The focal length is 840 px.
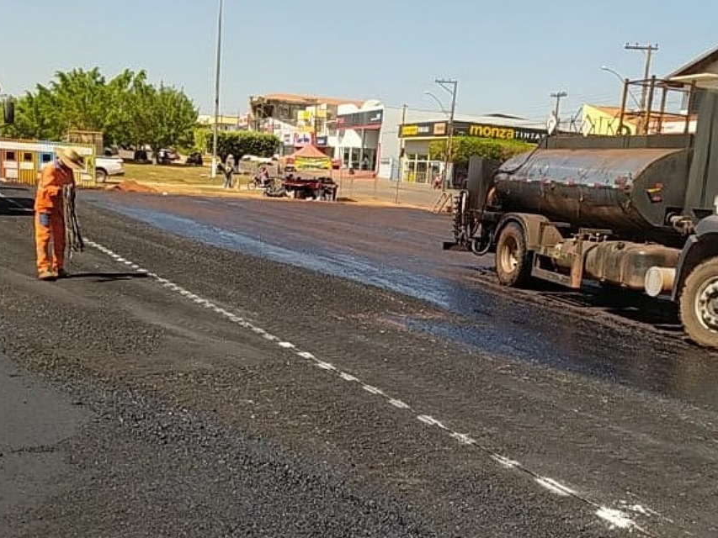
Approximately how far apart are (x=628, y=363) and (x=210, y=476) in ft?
14.9

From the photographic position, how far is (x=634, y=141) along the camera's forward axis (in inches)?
417

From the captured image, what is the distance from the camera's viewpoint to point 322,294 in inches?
412

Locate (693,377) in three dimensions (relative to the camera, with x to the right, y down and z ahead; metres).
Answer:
(2.85, 0.93, 7.08)

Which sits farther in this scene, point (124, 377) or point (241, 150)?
point (241, 150)

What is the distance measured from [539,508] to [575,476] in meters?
0.54

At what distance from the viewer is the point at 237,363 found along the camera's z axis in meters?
6.70

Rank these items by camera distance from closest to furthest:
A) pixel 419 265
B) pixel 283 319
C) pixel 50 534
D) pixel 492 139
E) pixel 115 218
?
pixel 50 534, pixel 283 319, pixel 419 265, pixel 115 218, pixel 492 139

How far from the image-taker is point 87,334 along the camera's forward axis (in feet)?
24.3

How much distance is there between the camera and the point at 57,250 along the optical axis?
416 inches

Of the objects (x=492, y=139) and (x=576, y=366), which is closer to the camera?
(x=576, y=366)

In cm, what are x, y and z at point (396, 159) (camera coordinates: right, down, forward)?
(348, -1031, 7834)

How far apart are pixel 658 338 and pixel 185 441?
5.85 metres

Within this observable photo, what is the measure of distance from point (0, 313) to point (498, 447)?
17.6 ft

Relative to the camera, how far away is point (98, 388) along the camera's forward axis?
5.79 meters

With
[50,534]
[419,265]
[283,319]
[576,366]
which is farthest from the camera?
[419,265]

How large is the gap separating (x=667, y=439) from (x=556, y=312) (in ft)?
16.7

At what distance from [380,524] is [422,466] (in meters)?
0.80

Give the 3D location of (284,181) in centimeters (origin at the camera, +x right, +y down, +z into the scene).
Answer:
(-369, -430, 4123)

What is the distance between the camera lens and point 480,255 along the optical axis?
46.6ft

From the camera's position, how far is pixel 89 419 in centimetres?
515

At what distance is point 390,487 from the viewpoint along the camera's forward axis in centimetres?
427

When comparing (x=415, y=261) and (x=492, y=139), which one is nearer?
(x=415, y=261)
